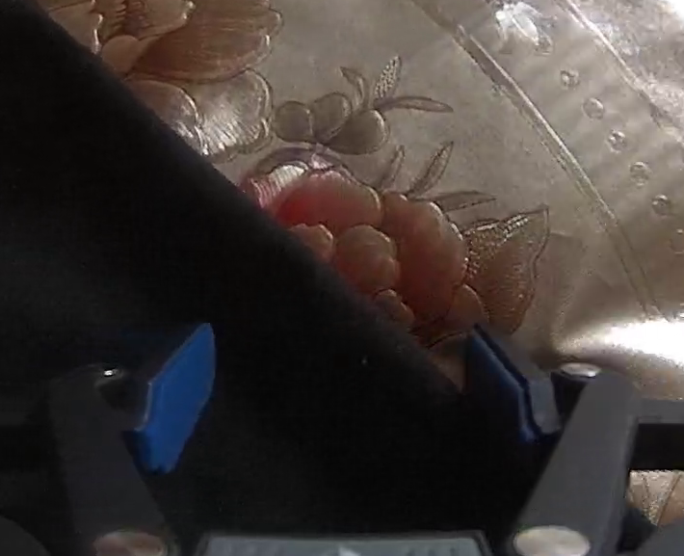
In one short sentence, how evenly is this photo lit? The lighting is uneven, with bright glare on the shiny surface and deep shadow in the black area.
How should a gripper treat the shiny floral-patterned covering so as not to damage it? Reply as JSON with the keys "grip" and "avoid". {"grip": "light pressure with the padded fingertips", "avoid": "scraping or snagging the surface"}
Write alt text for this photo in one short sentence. An open gripper with blue-padded fingers hovers over black material and a shiny, floral-patterned surface.
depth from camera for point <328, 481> roughly 129 mm
